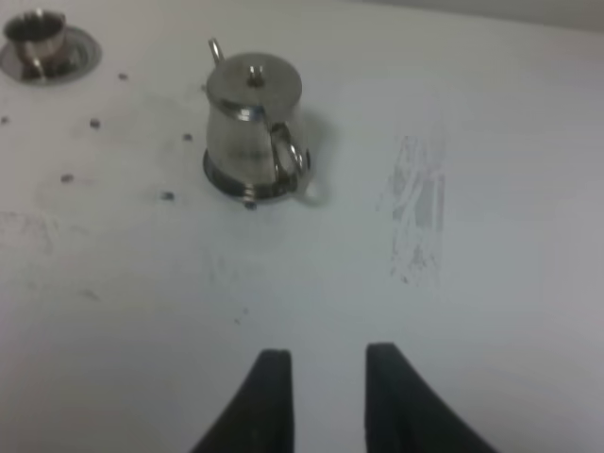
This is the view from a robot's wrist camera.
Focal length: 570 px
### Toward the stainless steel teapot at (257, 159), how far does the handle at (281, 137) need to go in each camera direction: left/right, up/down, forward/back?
left: 0.020 m, then down: 0.015 m, then forward: 0.015 m

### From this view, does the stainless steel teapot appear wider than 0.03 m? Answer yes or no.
yes

